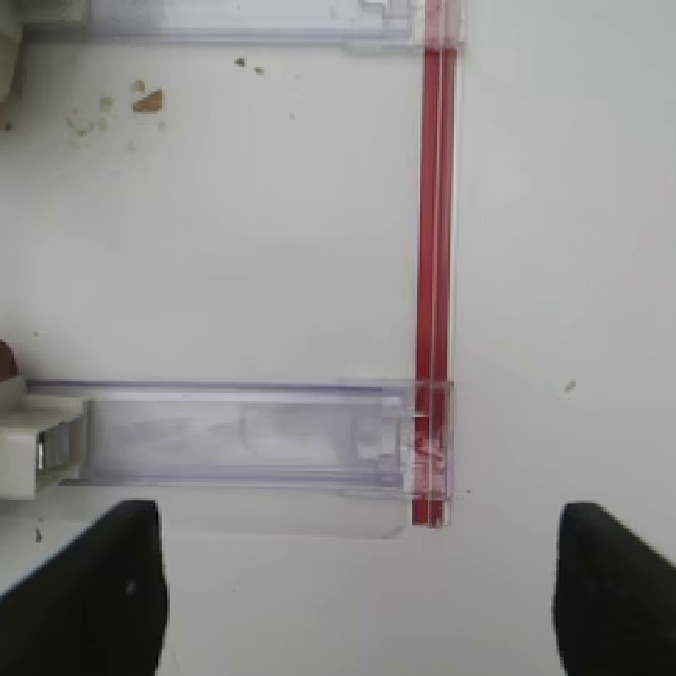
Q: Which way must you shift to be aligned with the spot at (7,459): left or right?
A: left
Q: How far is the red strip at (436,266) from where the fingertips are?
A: 13.8cm
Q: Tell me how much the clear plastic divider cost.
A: Can't tell its cost from the photo.
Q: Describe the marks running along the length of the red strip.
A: Straight, pale lines run lengthwise along it.
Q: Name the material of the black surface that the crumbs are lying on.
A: The surface is white, not black; its material is unclear.
